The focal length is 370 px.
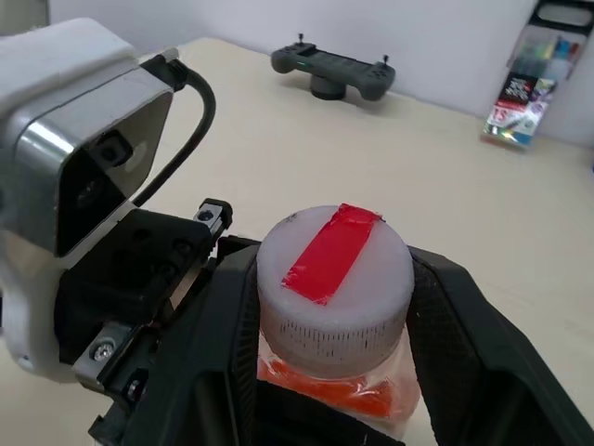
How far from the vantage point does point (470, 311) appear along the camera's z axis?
67 mm

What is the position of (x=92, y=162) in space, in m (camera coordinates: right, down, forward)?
(-0.048, -0.015, 0.088)

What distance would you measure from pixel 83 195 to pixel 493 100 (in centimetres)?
69.1

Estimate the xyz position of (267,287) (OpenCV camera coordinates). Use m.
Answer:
(-0.006, 0.014, 0.083)

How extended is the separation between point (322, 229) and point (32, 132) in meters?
0.07

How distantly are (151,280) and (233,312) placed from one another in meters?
0.06

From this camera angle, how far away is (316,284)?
0.271ft

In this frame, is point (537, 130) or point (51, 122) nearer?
point (51, 122)

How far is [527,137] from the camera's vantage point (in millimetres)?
537

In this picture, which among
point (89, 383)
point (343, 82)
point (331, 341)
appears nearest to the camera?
point (331, 341)

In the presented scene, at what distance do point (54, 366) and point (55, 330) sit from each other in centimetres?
1.3

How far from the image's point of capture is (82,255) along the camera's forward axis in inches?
4.85

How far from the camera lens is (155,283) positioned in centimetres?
11.8

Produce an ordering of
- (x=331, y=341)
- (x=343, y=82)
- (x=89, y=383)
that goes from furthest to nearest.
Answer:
(x=343, y=82)
(x=89, y=383)
(x=331, y=341)

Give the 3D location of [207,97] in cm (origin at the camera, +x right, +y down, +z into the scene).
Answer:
(-3.8, -5.7, 16.5)

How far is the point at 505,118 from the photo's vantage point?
0.54 metres

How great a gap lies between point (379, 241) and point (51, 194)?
0.256 ft

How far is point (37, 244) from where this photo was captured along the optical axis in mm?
98

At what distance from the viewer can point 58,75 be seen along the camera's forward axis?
84 millimetres

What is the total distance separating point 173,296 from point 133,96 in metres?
0.07

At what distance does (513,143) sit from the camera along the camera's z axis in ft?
1.79

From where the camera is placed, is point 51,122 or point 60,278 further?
point 60,278

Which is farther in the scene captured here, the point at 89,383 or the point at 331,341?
the point at 89,383
